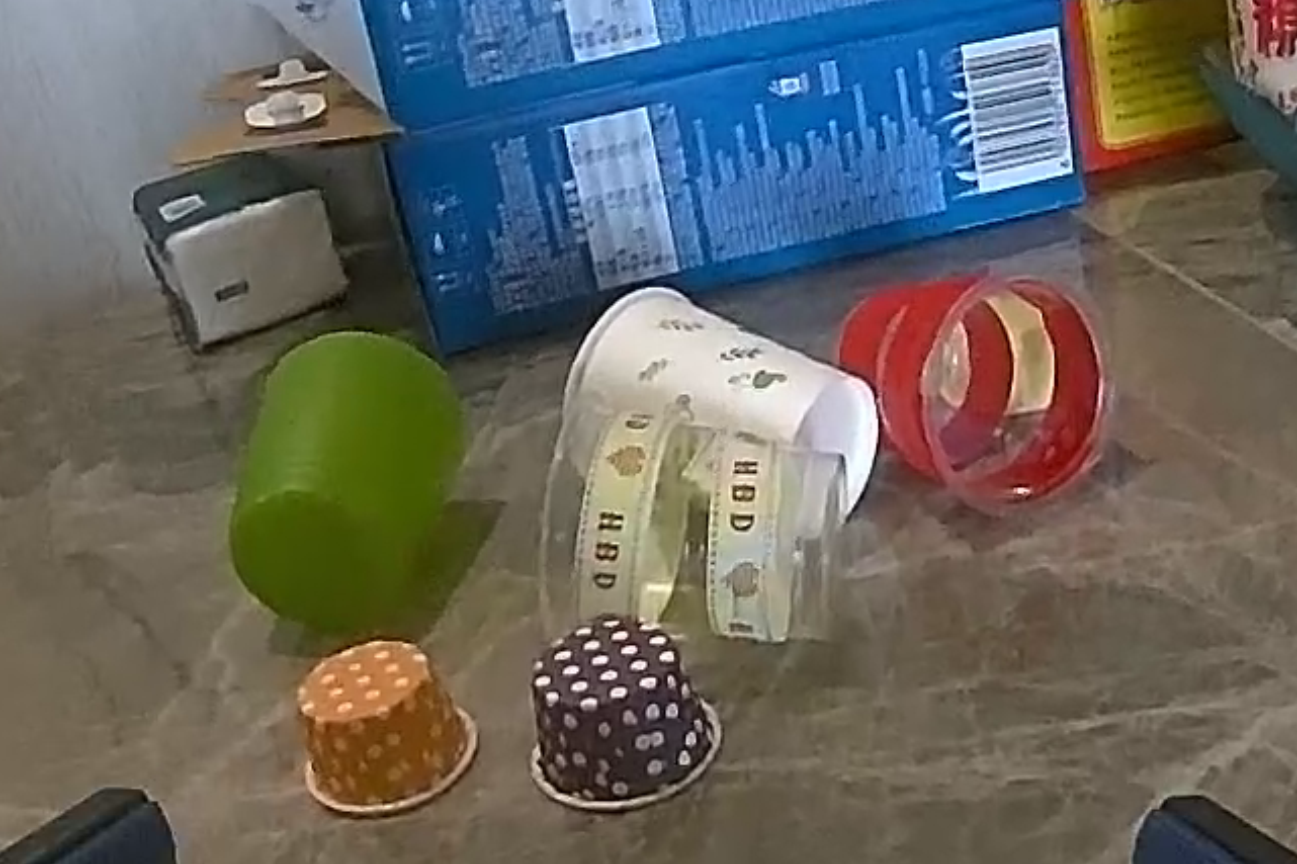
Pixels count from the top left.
Is the purple dotted cup at x=620, y=715's pixel column index in the image lower than the green cup at x=347, y=482's?
no

Supposing the image were spun a quarter turn four times, would the white paper cup at x=721, y=381 lie to the right or left of the green cup at x=347, y=482?
right

Suppose a coordinate system puts the purple dotted cup at x=620, y=715 at a lower x than the orange dotted cup at x=387, y=729. Toward which image side, right or left, does x increase?
left

If I stand where the camera is, which way do I move my hand to go from the white paper cup at x=721, y=381 to the orange dotted cup at x=387, y=729, left or right?
left

